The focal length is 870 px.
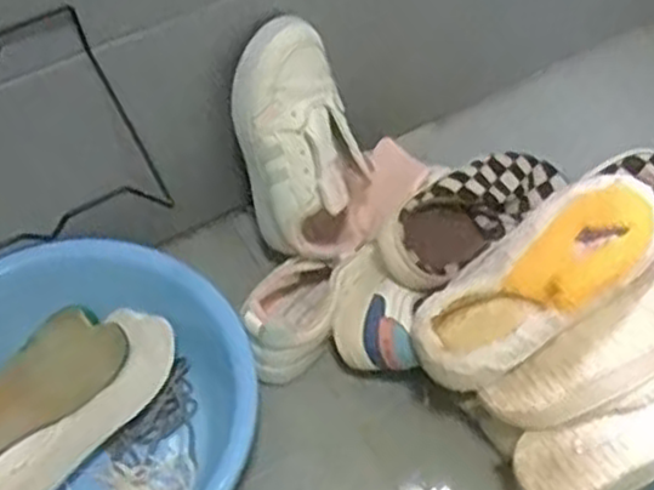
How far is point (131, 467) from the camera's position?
80.8 centimetres

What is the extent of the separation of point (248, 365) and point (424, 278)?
17.8 cm

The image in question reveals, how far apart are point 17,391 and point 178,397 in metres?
0.152

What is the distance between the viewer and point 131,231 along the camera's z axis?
91.9 centimetres

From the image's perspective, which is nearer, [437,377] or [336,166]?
[437,377]

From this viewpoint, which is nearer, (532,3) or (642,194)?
(642,194)

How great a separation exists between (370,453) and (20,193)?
1.308ft

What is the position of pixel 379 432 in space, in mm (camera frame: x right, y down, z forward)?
(50, 179, 826)

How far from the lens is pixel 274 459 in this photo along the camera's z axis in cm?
82.7

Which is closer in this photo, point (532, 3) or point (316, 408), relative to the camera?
point (316, 408)

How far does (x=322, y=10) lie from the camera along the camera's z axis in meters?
0.829

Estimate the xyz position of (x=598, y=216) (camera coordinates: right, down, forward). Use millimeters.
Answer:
(234, -25, 748)

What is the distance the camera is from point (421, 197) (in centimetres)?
82.1

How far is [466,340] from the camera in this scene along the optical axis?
744 mm

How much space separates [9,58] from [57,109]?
59 millimetres

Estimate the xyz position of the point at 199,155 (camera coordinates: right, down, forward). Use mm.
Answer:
(-131, -91, 890)

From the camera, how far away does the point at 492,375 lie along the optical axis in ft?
2.321

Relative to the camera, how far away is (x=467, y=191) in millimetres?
843

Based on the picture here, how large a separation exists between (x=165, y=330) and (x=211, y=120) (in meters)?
0.212

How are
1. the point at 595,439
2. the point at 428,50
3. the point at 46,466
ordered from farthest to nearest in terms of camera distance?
the point at 428,50, the point at 46,466, the point at 595,439

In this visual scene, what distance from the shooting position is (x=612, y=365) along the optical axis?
71.5 cm

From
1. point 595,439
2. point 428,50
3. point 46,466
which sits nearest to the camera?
point 595,439

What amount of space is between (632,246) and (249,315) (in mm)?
334
